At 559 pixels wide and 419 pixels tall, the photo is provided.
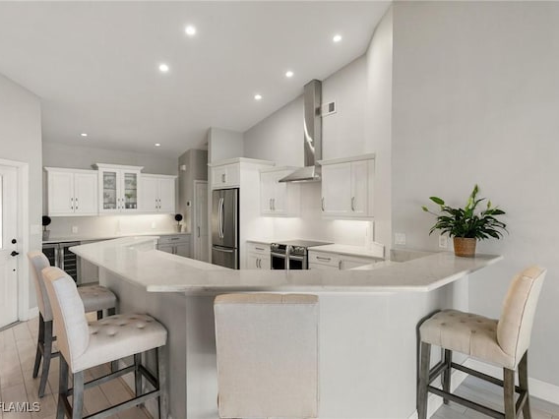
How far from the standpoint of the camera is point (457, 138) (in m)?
2.76

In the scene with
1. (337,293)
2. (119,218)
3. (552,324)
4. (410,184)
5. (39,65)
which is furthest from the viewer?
(119,218)

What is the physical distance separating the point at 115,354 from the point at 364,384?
140 cm

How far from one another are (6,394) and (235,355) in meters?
2.38

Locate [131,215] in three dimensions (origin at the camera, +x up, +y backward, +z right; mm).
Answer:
(-135, -6569, -3104)

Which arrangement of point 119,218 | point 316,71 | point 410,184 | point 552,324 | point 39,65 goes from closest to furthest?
1. point 552,324
2. point 410,184
3. point 39,65
4. point 316,71
5. point 119,218

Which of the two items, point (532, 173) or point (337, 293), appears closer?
point (337, 293)

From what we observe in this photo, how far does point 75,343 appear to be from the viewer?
161 cm

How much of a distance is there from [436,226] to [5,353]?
4299 mm

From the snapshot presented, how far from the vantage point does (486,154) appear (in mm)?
2596

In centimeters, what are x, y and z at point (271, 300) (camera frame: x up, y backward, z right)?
(-39, -132, -3)

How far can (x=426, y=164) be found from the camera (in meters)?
2.95

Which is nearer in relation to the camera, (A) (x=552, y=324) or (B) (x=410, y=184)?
(A) (x=552, y=324)

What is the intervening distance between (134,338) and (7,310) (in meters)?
3.33

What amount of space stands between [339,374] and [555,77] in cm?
265

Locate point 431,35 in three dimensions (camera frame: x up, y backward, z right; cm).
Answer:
(166, -291, 145)

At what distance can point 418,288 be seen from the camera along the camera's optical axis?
1.47 meters

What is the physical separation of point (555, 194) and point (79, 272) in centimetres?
666

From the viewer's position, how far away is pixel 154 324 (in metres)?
1.88

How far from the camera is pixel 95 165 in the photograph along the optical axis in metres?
5.97

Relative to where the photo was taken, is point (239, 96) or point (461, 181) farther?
point (239, 96)

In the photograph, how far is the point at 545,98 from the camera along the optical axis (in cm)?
231

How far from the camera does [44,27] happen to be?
3072mm
